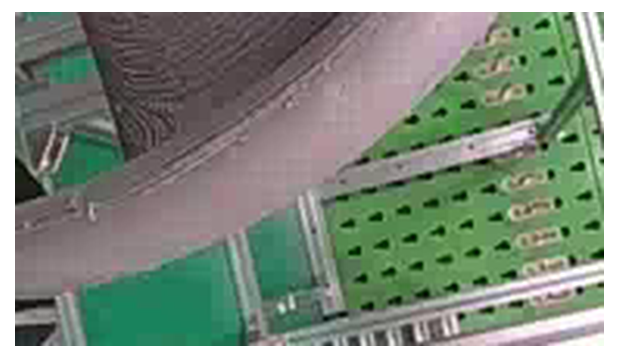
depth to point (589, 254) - 110.5 cm
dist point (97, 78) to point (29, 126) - 4.8 cm
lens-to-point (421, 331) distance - 98.9 cm
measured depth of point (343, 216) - 120.0 cm
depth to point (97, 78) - 40.8 cm
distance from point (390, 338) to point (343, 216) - 27.4 cm
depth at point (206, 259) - 70.2 cm
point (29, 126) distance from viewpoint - 40.4 cm
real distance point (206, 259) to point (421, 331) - 42.4 cm
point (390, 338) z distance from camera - 99.7 cm
